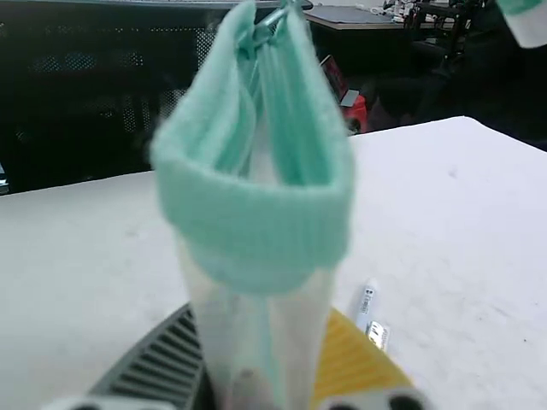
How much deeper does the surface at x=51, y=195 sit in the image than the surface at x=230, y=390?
Approx. 30.5 centimetres.

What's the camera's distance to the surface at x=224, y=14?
Approx. 47.9 centimetres.

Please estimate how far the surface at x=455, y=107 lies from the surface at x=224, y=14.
Approx. 132.6 centimetres.

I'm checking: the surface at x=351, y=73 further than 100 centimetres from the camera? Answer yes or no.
Yes.

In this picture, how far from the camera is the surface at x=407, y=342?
Approx. 29.3 centimetres.

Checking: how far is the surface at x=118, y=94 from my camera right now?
Approx. 53.5 centimetres.

